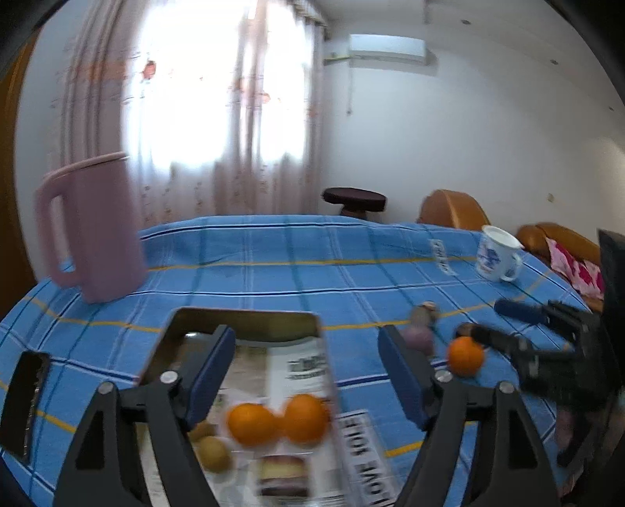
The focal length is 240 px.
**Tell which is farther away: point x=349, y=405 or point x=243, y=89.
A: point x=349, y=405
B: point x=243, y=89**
B: point x=243, y=89

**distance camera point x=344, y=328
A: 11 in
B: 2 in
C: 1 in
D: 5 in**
A: 11 in

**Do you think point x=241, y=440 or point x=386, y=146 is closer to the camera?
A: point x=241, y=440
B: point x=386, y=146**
A: point x=241, y=440

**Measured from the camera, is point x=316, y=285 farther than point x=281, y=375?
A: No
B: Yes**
B: Yes

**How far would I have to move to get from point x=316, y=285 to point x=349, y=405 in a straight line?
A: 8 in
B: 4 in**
A: 8 in

